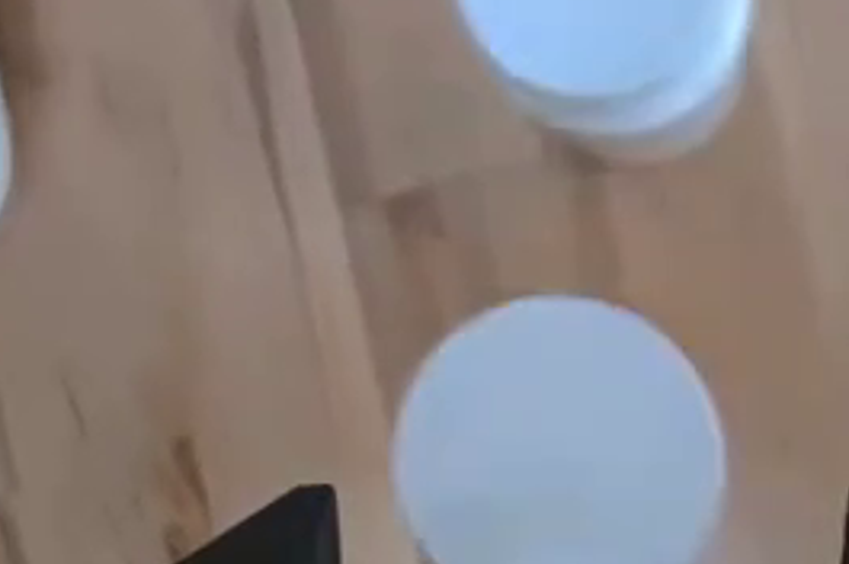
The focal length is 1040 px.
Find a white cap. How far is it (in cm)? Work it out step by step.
Position in the image: (559, 447)
Endpoints: (395, 458), (722, 458)
Size in pixels = 722 − 395 = 327 px
Real size ≈ 4.5 cm
Depth = focal length × real size / size in pixels = 1040 × 4.5 / 327 = 14.3 cm
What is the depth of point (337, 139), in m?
0.216
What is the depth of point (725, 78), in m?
0.159
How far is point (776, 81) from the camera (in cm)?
19.8
